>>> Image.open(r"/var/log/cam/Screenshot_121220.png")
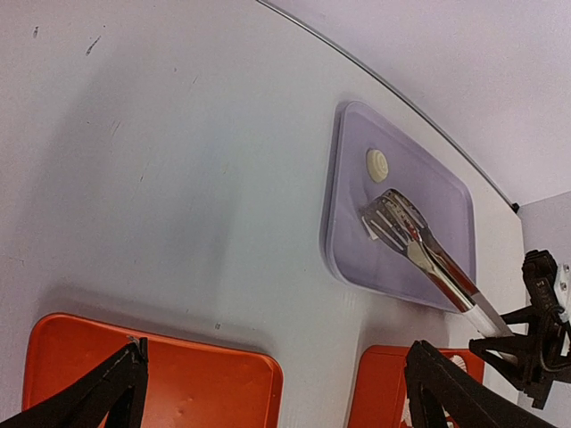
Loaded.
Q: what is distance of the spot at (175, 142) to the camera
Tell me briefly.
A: The depth is 232mm.
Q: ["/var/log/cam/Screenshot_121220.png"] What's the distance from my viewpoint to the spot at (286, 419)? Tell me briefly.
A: Somewhere near 214mm.
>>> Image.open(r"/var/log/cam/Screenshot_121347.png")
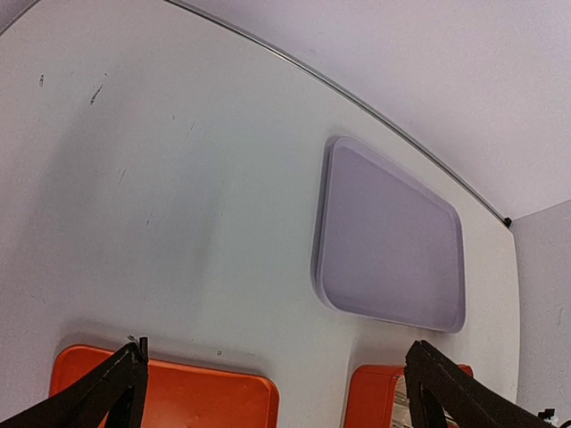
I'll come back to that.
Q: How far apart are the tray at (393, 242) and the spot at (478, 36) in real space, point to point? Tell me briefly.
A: 322mm or so.
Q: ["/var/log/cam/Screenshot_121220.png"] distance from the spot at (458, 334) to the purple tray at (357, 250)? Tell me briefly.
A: 247mm
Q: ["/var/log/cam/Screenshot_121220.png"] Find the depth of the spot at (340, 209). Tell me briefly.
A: Roughly 300mm.
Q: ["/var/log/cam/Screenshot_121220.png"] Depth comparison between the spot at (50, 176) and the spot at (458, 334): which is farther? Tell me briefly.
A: I think the spot at (458, 334).
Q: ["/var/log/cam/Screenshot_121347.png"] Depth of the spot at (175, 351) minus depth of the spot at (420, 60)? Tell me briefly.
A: Close to -171mm.
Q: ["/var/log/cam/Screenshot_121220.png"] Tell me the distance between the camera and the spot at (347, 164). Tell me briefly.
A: 321mm.
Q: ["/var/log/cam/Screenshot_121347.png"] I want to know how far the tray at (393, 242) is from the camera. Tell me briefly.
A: 378mm from the camera.
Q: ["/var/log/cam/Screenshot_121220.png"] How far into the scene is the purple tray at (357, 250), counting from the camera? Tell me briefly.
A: Maybe 297mm.
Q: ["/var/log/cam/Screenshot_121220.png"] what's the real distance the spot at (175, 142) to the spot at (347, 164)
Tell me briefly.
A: My estimate is 181mm.
